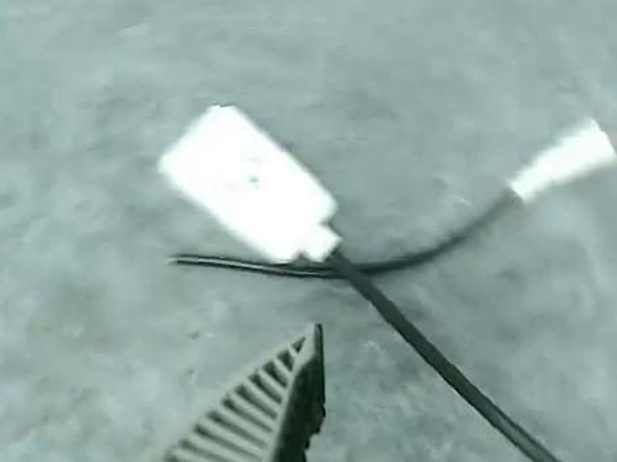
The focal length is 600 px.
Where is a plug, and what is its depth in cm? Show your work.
Pixel: (225, 164)
Opposite edges: (187, 132), (327, 253)
Apparent size = √((327 − 187)² + (253 − 132)²) = 185 px
Physical size ≈ 6.0 cm
Distance = focal length × physical size / apparent size = 600 × 6.0 / 185 = 19.5 cm
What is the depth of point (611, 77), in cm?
25.2
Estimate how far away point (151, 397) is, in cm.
18.4
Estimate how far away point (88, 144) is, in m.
0.208
